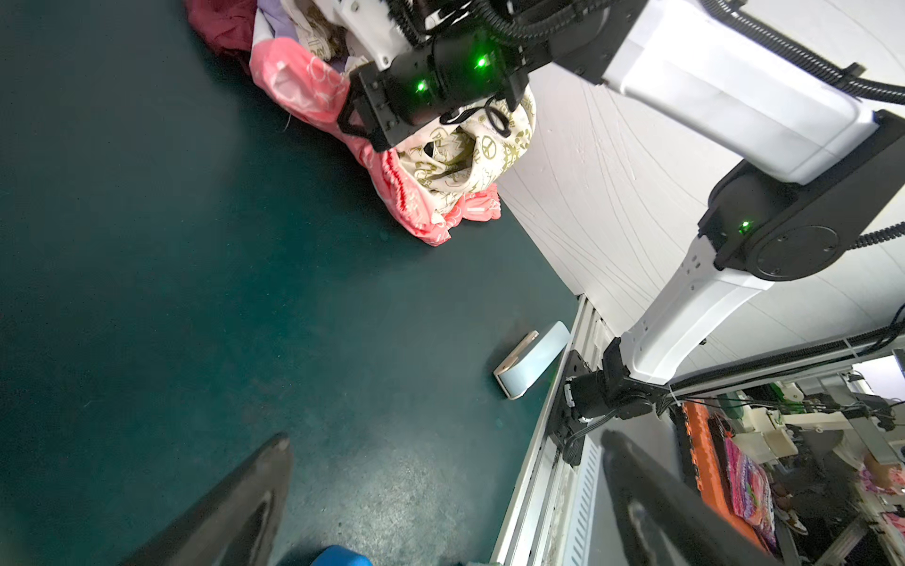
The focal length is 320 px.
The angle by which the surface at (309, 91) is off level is 64°.
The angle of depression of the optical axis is 39°.
